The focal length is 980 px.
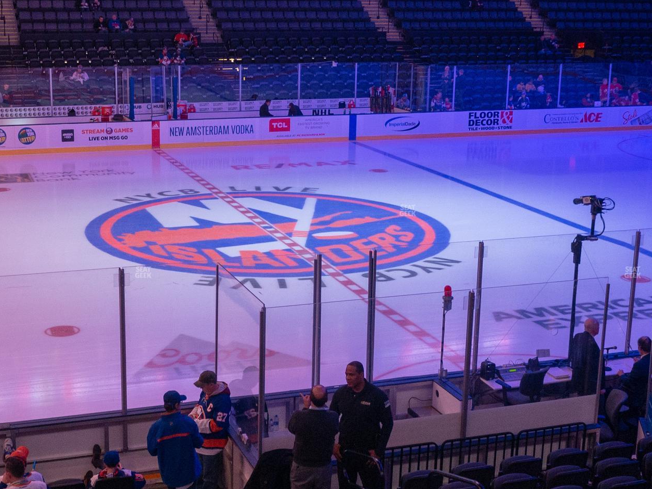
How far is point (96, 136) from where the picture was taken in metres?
26.7

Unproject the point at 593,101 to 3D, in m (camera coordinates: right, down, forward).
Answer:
(8.72, -4.70, 32.61)

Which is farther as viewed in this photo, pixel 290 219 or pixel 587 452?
pixel 290 219

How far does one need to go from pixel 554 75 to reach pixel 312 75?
7892mm

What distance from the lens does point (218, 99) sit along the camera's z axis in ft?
96.6

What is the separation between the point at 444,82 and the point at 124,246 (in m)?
16.9

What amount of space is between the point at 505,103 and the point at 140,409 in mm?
24303

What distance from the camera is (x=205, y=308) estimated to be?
9.24 meters

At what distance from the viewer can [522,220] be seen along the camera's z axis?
61.3 feet

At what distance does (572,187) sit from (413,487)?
15872mm

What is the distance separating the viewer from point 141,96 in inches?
1126

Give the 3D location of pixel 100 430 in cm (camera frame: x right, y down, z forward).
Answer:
(-205, 169, 883)

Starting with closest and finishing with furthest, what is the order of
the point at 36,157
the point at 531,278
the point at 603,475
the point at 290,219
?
the point at 603,475
the point at 531,278
the point at 290,219
the point at 36,157

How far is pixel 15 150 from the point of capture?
25.8 metres

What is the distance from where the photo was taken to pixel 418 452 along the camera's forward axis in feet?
26.8

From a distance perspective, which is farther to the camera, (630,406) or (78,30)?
(78,30)

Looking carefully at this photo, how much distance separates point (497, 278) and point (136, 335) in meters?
5.48

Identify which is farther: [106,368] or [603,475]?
[106,368]

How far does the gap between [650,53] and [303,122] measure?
1486 cm

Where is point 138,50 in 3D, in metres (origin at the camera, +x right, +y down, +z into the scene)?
(-5.98, -6.20, 30.97)

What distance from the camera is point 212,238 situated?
1668cm

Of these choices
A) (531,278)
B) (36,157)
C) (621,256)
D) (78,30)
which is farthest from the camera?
(78,30)

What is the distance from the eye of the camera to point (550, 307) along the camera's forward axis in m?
8.70
